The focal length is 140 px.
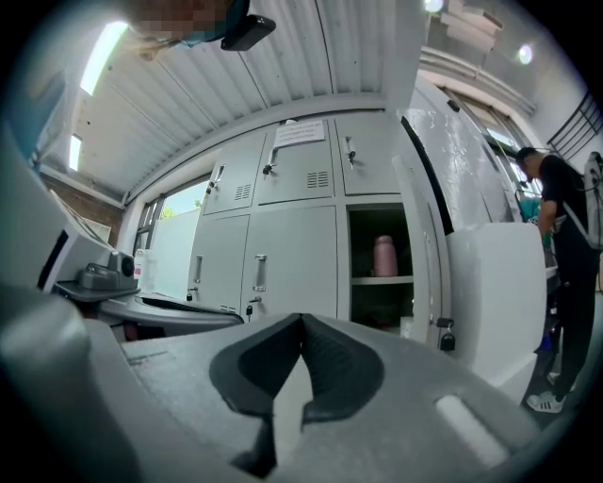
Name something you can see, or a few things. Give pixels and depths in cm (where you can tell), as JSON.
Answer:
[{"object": "white block", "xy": [495, 292]}, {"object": "padlock", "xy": [447, 337]}, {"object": "pink bottle", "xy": [384, 257], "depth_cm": 41.7}]

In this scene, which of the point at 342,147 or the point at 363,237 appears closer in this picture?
the point at 342,147

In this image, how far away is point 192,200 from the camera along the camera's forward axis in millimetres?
1912

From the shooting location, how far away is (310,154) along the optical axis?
19.32 inches

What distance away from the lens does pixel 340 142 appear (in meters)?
0.472

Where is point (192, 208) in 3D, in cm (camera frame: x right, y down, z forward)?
(-171.1, -51.9, 185.9)

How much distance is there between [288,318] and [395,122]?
0.790 meters

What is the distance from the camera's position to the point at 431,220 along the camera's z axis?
0.333 metres

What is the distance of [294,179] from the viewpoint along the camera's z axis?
47.5 centimetres

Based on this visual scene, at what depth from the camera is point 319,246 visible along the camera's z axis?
39.6 cm

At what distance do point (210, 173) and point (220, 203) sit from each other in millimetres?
1955

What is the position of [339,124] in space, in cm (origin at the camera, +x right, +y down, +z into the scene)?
(15.7, -49.9, 50.2)

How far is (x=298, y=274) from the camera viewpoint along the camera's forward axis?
0.391 m

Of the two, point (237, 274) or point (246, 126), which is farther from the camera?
point (246, 126)

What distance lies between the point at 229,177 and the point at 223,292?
0.488 m

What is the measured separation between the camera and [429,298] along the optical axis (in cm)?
15.1

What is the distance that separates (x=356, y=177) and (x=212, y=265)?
1.932 ft

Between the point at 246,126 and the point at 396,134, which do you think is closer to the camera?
the point at 396,134
